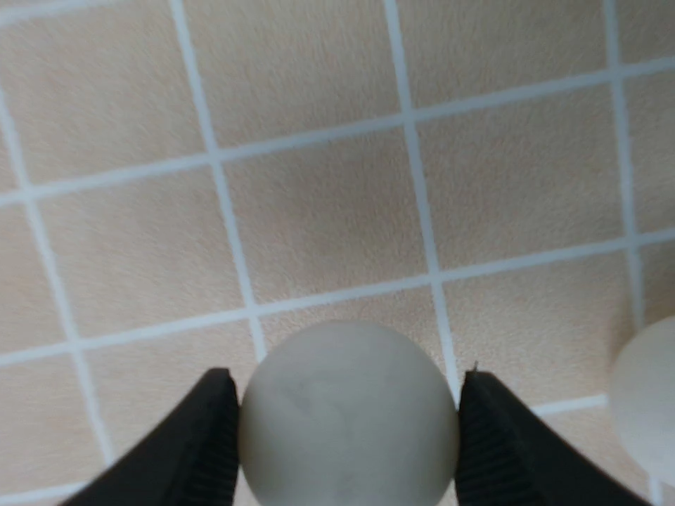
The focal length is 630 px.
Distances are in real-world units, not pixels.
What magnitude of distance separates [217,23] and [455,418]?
9.8 centimetres

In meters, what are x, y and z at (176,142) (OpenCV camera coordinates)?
(-0.038, -0.026, 0.149)

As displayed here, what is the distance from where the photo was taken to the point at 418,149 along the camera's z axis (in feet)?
0.486

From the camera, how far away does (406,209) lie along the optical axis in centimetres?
15.1

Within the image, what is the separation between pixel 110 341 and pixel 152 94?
0.062m

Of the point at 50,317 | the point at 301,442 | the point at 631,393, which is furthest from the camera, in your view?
the point at 50,317

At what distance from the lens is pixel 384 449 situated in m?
0.100

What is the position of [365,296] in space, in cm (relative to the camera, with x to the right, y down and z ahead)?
(0.7, 1.1, 15.7)

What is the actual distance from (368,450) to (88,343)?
0.092 meters

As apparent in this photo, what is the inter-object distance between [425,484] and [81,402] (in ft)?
0.333

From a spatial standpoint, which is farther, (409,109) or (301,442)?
(409,109)

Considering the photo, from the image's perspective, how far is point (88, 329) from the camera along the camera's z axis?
160 millimetres

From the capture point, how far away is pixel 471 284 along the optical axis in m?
0.155

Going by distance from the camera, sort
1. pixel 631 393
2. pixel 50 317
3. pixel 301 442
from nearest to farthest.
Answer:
pixel 301 442
pixel 631 393
pixel 50 317

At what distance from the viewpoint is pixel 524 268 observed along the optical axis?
15.4 cm

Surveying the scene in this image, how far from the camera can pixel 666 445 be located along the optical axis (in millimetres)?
126

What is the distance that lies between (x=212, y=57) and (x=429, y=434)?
0.311ft

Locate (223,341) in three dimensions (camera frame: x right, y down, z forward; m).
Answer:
(-0.029, 0.023, 0.160)

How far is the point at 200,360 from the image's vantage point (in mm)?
161

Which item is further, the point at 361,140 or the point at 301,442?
the point at 361,140

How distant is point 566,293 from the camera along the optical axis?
155 mm

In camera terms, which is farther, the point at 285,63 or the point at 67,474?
the point at 67,474

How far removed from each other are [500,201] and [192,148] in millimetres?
73
